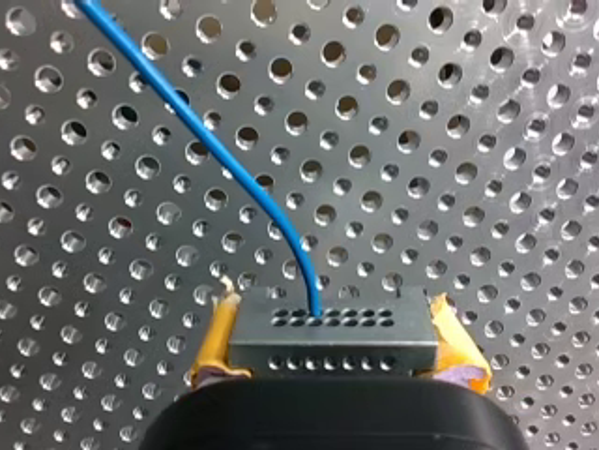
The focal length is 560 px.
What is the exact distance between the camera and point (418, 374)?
0.110 meters

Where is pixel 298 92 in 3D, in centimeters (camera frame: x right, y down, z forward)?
(0.0, -4.9, 21.3)

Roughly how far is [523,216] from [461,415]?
179 mm

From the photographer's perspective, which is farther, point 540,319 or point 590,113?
point 540,319

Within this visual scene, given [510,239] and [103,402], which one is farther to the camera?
[103,402]

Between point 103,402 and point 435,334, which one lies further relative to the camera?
point 103,402

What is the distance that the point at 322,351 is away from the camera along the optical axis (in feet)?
0.359

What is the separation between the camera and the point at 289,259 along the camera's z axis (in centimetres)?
24.1

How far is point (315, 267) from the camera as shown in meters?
0.243

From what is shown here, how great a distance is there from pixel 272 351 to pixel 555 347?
207 mm

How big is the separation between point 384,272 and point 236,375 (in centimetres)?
14.4

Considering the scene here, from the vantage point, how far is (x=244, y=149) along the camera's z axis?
0.724 feet

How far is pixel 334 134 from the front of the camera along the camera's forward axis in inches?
8.79

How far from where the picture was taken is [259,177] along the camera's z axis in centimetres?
23.1

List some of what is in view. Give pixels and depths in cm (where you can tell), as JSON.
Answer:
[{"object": "blue cable", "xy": [203, 132]}, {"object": "connector", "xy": [334, 329], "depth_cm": 11.3}]

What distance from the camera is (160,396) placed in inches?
10.48

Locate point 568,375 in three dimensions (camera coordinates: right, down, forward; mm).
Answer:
(134, 75, 276)

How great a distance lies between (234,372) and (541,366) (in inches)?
8.35
